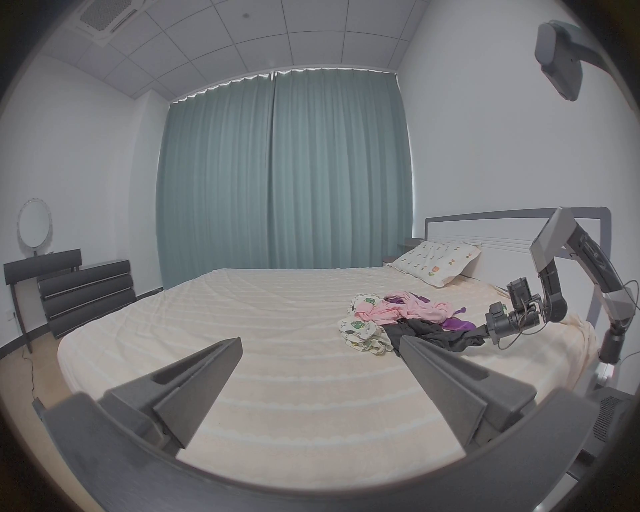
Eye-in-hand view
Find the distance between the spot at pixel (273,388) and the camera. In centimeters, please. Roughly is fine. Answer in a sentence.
The range from the camera to the spot at pixel (273,388) is 31 centimeters.
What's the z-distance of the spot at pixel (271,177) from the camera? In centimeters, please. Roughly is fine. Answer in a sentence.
The depth of the spot at pixel (271,177) is 176 centimeters.
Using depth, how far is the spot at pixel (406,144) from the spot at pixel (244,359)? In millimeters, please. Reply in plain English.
Straight-line distance, the spot at pixel (406,144) to the spot at pixel (244,359): 2350 millimeters.
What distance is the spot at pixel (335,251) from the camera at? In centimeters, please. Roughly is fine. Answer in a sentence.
From the viewpoint of this photo, the spot at pixel (335,251) is 186 centimeters away.
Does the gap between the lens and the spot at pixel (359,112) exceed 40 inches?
yes
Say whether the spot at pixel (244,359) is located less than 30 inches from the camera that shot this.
yes
